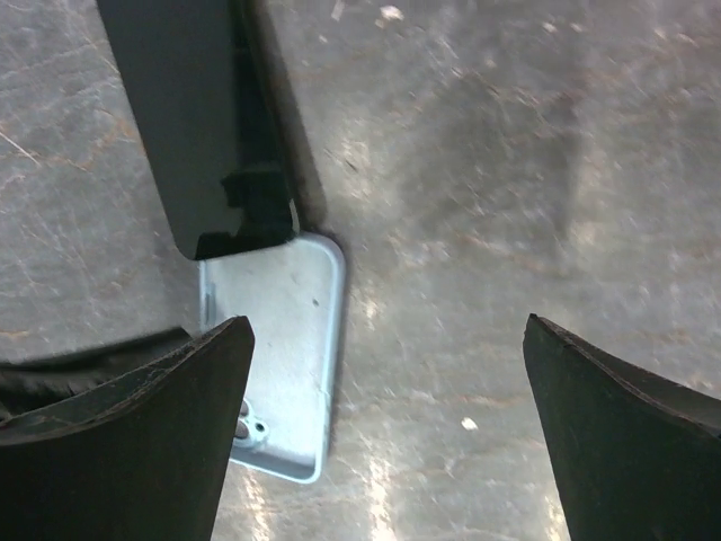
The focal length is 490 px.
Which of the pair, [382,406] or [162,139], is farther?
[382,406]

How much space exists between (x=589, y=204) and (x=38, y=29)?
27.8cm

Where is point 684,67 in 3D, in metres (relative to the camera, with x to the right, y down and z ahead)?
(0.125, -0.078, 0.177)

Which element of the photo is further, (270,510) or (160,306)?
(270,510)

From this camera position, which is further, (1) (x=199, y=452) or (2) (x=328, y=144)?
(2) (x=328, y=144)

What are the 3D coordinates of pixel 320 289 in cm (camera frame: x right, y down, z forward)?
(-2.0, 1.0, 25.5)

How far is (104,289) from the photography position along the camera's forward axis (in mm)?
298

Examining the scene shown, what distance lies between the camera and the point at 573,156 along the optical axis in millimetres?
199

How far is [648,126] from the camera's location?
18.7 cm

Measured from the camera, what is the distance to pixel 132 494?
0.276ft

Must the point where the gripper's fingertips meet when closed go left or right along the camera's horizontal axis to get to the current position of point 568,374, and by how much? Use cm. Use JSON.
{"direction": "right", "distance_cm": 4.0}

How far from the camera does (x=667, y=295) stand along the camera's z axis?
0.680 ft

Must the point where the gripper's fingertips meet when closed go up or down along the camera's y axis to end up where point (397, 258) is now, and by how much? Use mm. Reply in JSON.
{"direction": "up", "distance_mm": 24}

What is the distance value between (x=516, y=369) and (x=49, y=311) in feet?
0.940

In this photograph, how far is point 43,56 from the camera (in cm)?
25.5

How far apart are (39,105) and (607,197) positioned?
0.287 m

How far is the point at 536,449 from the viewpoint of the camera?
253mm

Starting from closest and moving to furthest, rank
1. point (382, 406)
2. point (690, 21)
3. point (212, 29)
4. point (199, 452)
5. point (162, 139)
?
point (199, 452)
point (690, 21)
point (212, 29)
point (162, 139)
point (382, 406)

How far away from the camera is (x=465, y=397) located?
0.254m

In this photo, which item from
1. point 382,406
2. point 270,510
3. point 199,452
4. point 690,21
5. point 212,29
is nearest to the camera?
point 199,452

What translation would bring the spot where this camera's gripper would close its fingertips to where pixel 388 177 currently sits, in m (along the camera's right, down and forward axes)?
(0.005, -0.061, 0.076)

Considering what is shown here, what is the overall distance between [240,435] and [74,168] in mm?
182

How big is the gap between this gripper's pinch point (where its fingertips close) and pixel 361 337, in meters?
0.112

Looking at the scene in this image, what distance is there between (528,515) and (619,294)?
0.467 ft

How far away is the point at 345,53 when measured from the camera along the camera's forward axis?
212 mm

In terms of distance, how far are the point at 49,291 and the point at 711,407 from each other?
0.344 m

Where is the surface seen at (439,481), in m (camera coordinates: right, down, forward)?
(0.047, 0.123, 0.279)
